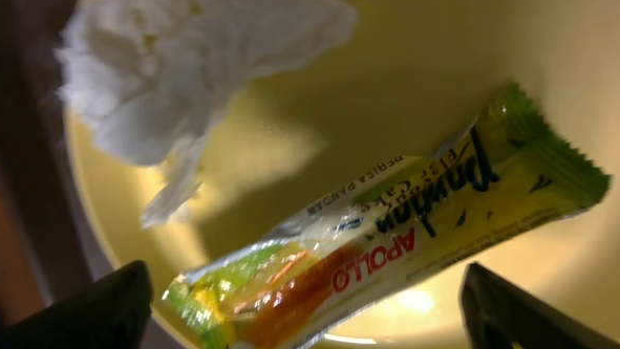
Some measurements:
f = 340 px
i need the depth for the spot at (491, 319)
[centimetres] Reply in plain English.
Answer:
The spot at (491, 319) is at a depth of 8.2 centimetres.
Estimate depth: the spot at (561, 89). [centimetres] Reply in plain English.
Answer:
The camera sees the spot at (561, 89) at a depth of 10.2 centimetres.
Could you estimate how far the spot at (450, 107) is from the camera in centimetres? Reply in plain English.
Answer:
Along the camera's viewing axis, the spot at (450, 107) is 10.8 centimetres out.
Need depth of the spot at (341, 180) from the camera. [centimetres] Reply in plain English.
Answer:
As far as I can tell, the spot at (341, 180) is 12.0 centimetres from the camera.
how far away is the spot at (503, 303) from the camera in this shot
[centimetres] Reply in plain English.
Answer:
From the lens, the spot at (503, 303) is about 7.7 centimetres away.
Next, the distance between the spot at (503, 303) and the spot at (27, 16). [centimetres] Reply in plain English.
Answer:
The straight-line distance between the spot at (503, 303) and the spot at (27, 16) is 17.7 centimetres.
